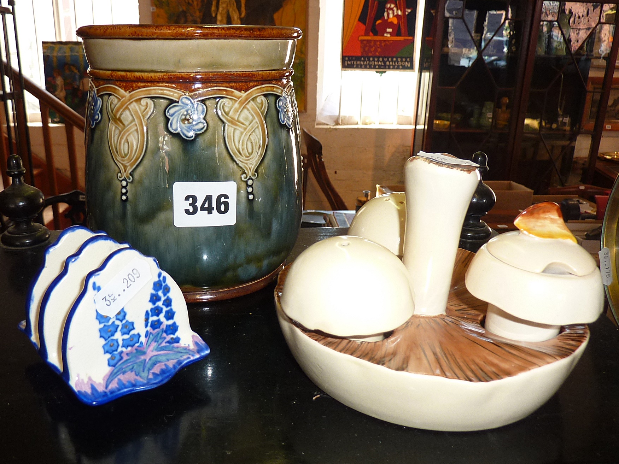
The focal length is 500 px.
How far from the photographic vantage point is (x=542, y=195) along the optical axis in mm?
2280

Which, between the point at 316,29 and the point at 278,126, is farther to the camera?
the point at 316,29

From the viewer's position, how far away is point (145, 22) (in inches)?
116

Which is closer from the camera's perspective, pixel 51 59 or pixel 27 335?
pixel 27 335

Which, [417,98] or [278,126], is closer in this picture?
[278,126]

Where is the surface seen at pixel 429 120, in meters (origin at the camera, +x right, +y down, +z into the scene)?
(0.68, -0.63, 2.84)

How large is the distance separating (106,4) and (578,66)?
2.76 m

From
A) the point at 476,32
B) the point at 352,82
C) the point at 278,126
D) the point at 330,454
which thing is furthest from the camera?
the point at 352,82

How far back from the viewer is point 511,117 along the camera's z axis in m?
2.84

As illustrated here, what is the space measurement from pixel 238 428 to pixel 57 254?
247 millimetres

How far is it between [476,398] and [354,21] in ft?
10.00

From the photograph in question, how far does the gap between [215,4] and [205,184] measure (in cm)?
278

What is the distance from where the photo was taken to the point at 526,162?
9.72 ft

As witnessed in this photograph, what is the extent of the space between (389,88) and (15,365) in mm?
3094

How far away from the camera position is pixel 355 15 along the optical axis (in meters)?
3.07

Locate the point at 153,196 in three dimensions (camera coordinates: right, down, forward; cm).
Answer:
(-17, -4, 55)

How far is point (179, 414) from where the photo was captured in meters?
0.43

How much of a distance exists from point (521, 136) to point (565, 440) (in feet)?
9.02

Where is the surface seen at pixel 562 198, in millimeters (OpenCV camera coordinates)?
(1108, -145, 2212)

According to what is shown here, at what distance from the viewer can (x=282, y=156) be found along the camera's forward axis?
59 cm

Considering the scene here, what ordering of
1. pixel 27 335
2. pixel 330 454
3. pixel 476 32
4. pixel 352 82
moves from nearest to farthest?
pixel 330 454, pixel 27 335, pixel 476 32, pixel 352 82

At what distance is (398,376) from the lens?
38cm

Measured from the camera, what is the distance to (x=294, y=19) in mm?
3025
